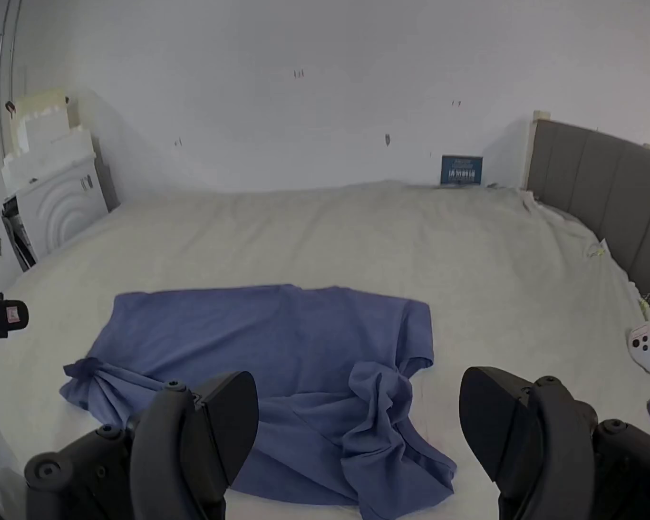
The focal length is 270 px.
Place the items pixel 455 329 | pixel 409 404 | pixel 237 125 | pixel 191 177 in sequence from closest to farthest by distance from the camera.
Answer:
pixel 409 404
pixel 455 329
pixel 237 125
pixel 191 177

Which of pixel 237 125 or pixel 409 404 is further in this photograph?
pixel 237 125

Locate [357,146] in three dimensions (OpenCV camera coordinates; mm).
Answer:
(124, -457, 1022)

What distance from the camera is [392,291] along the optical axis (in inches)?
18.64

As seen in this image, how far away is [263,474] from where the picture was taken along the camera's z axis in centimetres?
24.0

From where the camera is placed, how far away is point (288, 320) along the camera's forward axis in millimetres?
427

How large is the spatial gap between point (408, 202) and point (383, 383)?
2.133 ft

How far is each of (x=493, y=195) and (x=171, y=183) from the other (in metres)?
1.50

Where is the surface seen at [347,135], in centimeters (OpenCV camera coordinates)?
(8.0, -49.6, 100.4)

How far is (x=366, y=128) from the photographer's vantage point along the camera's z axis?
0.98 metres

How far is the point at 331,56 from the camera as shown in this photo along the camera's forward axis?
2.765 feet

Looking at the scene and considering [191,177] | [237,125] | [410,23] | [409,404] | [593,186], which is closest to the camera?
[409,404]

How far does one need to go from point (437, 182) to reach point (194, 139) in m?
1.13

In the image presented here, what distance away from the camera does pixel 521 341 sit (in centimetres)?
32.5

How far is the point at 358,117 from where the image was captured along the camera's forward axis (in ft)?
3.14

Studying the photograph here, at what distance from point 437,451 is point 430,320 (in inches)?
8.02

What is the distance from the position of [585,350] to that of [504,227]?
415 millimetres

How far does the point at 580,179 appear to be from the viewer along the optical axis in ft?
1.65

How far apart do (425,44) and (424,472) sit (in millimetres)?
1188

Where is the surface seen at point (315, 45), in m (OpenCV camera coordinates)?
(-0.067, -0.819, 0.826)

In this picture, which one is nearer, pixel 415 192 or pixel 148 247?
pixel 148 247

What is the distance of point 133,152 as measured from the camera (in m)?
1.20
